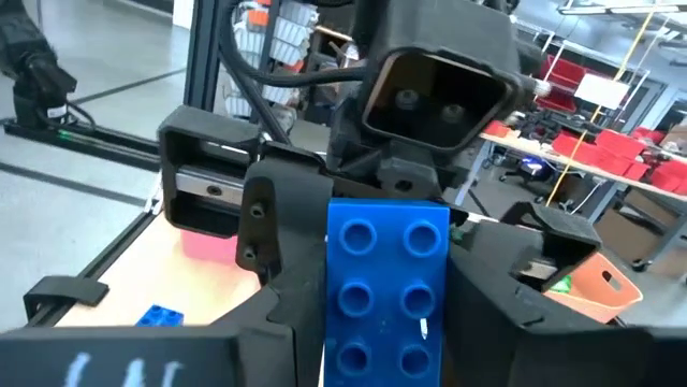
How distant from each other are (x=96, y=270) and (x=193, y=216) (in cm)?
26.2

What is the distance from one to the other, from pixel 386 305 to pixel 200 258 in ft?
1.14

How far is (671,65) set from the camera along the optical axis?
382.3cm

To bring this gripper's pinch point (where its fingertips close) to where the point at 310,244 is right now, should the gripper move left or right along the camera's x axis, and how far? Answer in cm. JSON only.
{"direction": "left", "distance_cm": 2.2}

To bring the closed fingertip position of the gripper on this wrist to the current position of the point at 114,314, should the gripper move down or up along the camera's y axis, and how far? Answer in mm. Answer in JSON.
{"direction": "down", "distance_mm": 86}

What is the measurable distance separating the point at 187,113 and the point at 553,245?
156 mm

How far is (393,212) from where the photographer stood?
0.09 m

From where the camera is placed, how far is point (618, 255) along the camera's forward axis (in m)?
2.99

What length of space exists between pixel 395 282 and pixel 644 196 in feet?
12.59

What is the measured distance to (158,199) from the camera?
443mm

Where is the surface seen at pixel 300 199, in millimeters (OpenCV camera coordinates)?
(-15, 2, 116)

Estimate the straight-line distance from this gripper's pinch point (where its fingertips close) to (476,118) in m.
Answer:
0.06

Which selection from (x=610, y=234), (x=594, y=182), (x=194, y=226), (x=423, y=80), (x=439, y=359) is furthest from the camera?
(x=610, y=234)

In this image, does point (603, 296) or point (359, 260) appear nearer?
point (359, 260)

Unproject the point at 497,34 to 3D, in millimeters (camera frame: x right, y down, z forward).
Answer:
(50, -52, 112)

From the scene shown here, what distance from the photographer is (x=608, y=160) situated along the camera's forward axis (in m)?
2.34

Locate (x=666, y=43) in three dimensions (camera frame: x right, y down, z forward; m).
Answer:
(3.517, -1.659, 3.780)

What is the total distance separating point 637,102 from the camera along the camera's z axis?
12.964 ft

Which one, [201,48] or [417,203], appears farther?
[201,48]

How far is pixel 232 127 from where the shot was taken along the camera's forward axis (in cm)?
13.8

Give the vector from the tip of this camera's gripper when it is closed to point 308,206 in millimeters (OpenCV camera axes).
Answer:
(-23, -15, 6)

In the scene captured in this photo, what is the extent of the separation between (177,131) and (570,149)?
2728 mm

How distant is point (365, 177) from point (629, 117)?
16.840ft

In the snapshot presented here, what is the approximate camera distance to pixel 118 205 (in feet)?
1.49

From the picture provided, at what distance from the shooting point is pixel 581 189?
119.77 inches

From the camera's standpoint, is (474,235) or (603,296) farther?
(603,296)

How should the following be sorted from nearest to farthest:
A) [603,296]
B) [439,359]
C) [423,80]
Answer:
[439,359] < [423,80] < [603,296]
